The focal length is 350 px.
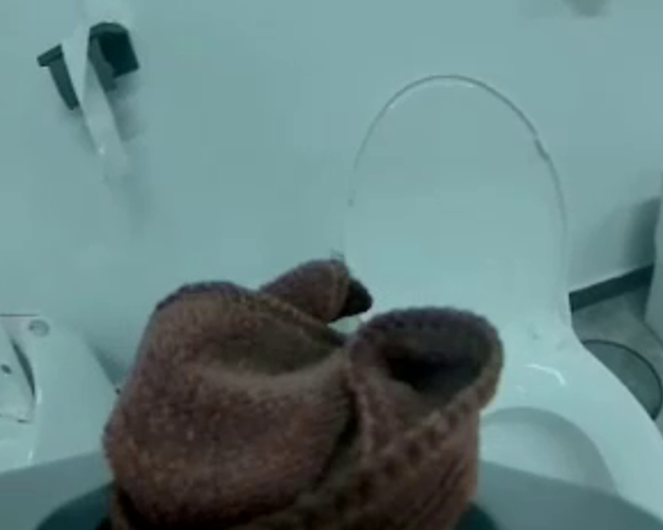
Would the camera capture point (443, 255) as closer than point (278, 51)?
Yes

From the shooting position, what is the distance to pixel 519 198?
497mm

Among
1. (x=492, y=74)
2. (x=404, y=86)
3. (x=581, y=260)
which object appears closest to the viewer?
(x=404, y=86)

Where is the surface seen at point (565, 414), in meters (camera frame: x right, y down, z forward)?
(0.342, 0.212, 0.445)

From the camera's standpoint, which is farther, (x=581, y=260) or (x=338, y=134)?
(x=581, y=260)

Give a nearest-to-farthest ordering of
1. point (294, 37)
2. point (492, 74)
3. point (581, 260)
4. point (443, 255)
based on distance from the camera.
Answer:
point (443, 255) → point (294, 37) → point (492, 74) → point (581, 260)

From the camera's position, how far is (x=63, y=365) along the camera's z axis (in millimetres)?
613

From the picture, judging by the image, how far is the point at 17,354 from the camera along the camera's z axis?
0.531 meters

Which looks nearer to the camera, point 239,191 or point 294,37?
point 294,37

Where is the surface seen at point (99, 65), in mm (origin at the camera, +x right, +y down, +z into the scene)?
(-444, -399, 524)

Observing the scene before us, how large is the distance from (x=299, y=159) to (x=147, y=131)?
360 mm

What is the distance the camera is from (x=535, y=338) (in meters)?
0.530

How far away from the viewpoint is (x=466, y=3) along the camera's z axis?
2.095 feet

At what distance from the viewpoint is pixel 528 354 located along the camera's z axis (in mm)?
511

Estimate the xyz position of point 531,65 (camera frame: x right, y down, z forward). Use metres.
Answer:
(0.489, -0.463, 0.718)

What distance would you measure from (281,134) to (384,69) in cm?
26.7

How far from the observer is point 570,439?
45.4 cm

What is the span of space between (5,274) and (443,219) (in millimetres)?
1211

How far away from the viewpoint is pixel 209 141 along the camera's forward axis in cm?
72.1

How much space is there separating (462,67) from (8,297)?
4.809ft

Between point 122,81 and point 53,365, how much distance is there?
0.662 meters

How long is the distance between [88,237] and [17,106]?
393mm

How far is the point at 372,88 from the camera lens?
28.04 inches
